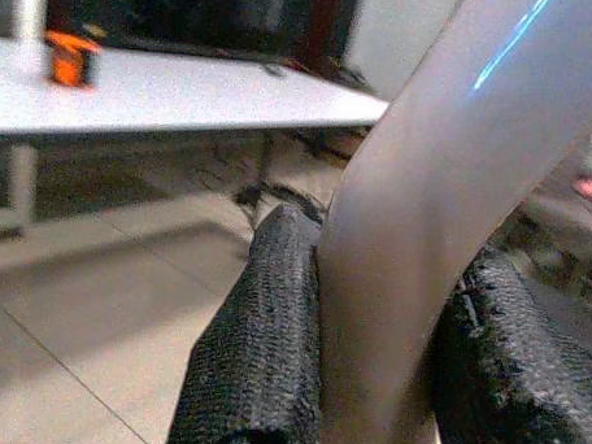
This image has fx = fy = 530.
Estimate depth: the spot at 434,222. 67 mm or so.
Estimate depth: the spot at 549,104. 63 mm or so.
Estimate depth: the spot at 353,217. 73 mm or so.
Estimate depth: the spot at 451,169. 65 mm or so.
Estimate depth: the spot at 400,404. 77 mm or so.
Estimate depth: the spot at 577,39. 61 mm or so.
